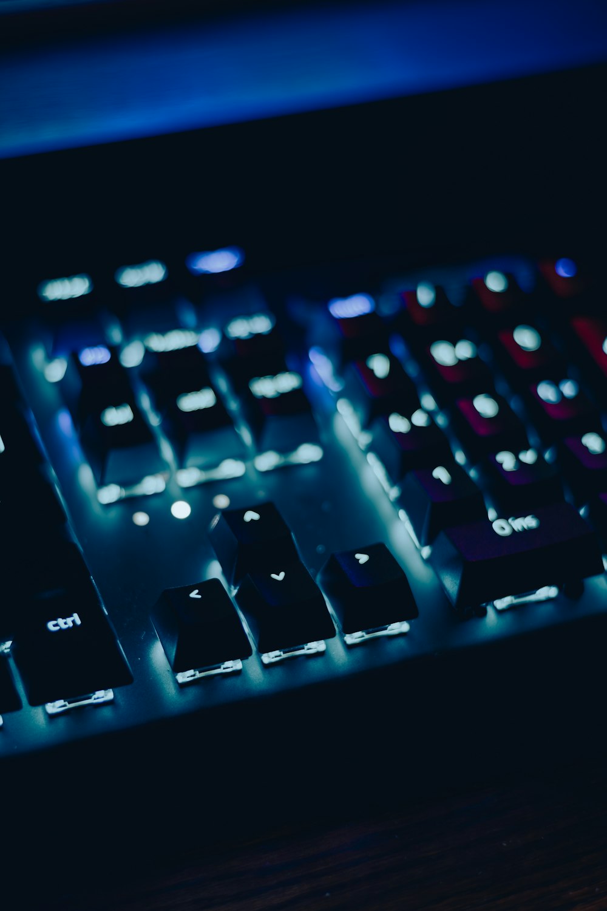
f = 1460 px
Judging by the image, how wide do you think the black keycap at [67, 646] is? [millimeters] 19
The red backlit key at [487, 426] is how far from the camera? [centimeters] 30.8
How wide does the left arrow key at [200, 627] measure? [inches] 0.8
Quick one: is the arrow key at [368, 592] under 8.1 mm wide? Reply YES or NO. NO.
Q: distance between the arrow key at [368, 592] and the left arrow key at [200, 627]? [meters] 0.033
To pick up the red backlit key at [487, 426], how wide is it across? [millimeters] 17
